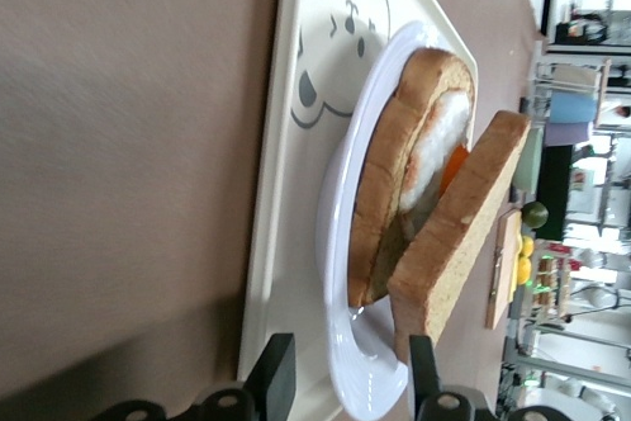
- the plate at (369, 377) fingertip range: 0.080 m
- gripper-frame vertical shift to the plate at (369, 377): down 0.034 m
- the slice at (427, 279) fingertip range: 0.064 m
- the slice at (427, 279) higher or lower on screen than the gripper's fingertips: higher
